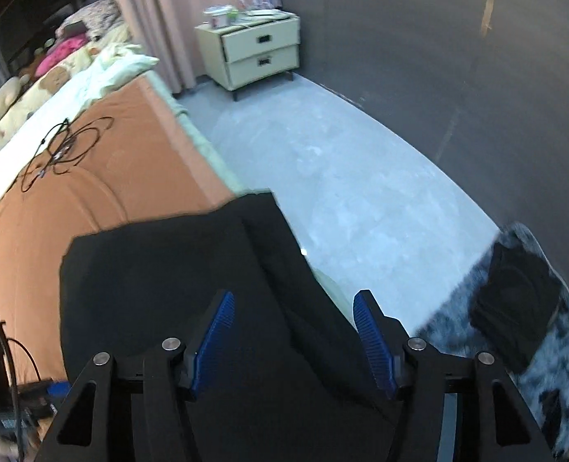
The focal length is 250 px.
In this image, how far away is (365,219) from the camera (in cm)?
95.6

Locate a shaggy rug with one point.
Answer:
[544, 364]

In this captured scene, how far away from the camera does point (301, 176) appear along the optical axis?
3.583 ft

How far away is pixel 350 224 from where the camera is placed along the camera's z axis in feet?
3.118

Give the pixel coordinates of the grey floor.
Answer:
(338, 182)

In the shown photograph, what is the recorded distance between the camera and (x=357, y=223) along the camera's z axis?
0.952m

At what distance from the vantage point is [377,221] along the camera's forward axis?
0.947 meters

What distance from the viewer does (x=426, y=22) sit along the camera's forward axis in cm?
69.0

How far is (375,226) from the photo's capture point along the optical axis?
3.076 feet

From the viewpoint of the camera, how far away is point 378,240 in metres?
0.906
